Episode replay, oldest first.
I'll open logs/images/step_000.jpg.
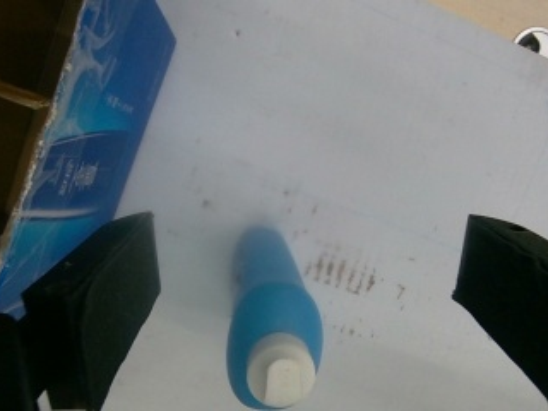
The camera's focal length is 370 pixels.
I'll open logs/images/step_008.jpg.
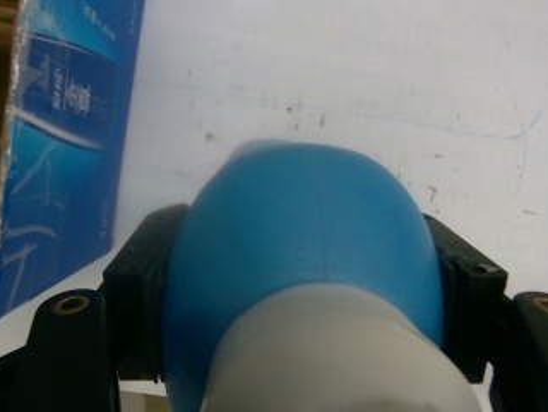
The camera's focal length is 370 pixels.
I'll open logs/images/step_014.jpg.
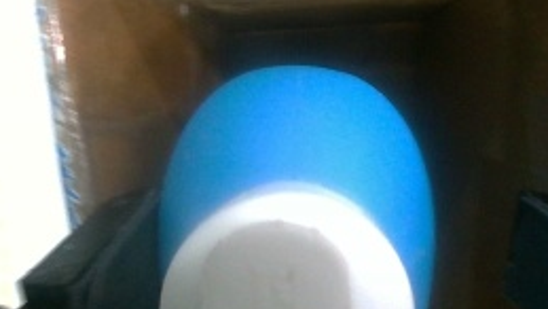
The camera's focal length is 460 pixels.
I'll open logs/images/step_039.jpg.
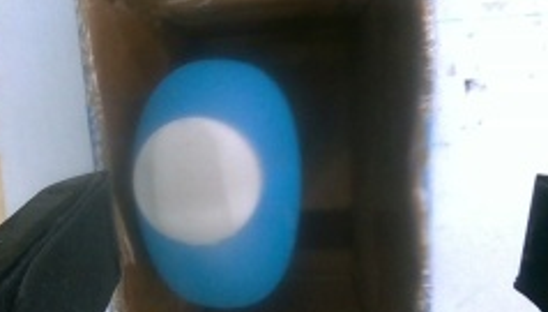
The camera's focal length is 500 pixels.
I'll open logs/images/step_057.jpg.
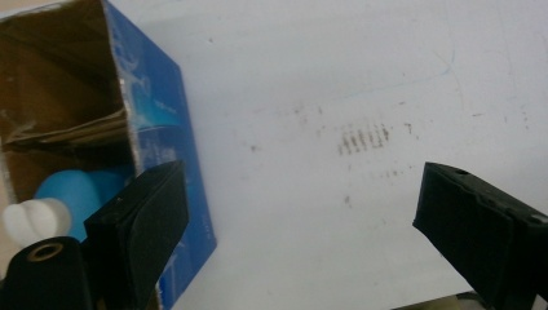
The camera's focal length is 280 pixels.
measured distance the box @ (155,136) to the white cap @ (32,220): 102 mm
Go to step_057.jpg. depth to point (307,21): 379 mm
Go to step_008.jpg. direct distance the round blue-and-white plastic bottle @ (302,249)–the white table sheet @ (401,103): 313 mm
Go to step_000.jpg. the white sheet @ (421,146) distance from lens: 363 mm
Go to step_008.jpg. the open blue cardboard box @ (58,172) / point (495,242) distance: 382 mm
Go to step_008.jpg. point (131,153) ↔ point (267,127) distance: 126 mm
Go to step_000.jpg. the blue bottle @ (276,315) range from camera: 191 mm
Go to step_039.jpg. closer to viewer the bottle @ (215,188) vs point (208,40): The bottle @ (215,188)
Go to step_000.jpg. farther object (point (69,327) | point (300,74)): Point (300,74)
